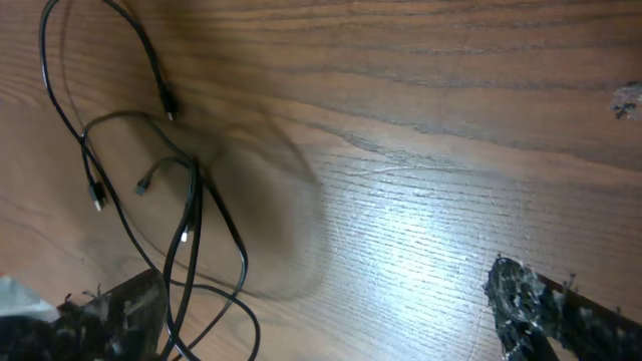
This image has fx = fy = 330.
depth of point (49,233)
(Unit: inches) 21.4 inches.
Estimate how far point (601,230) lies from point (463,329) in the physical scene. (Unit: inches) approx 4.2 inches
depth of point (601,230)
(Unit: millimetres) I'd estimate 163 millimetres.
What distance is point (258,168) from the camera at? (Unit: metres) That's 0.263 metres.
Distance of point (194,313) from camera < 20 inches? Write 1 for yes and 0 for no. 1
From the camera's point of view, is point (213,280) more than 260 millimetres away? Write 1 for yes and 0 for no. 1
